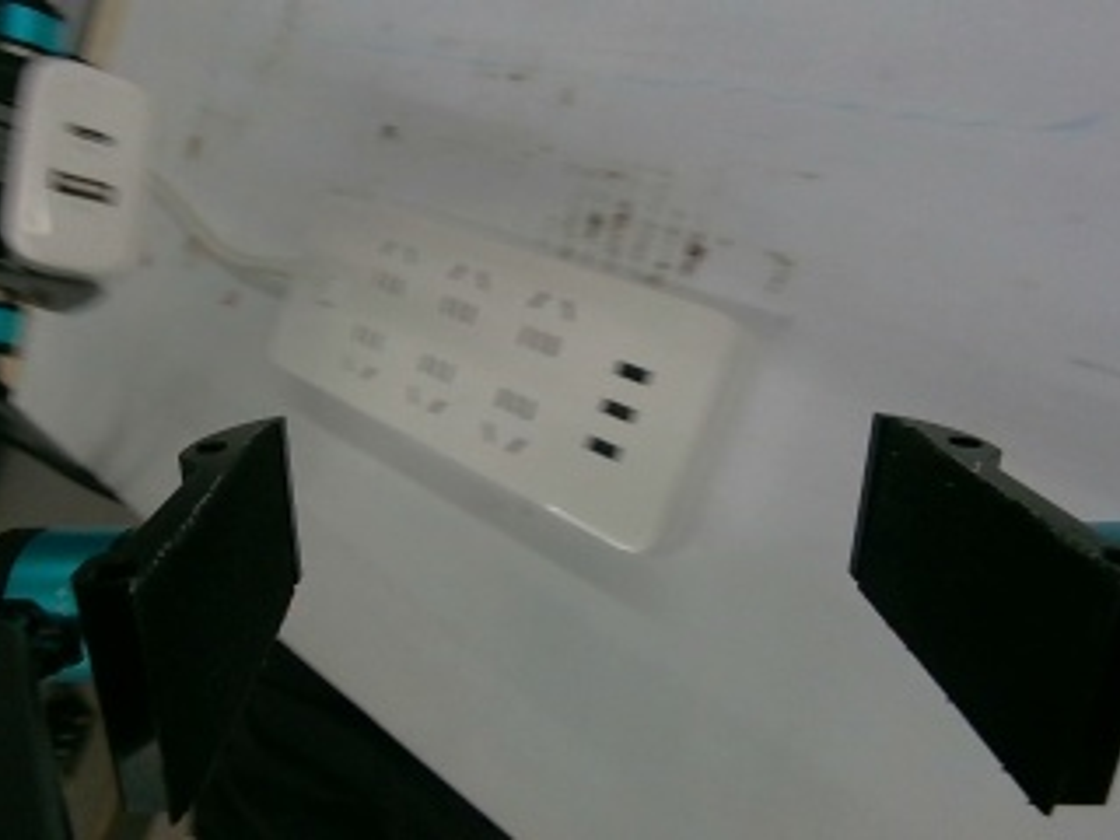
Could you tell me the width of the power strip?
8.4 centimetres.

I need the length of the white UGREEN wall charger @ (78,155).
5.3 centimetres.

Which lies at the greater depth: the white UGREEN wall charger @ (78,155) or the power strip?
The power strip.

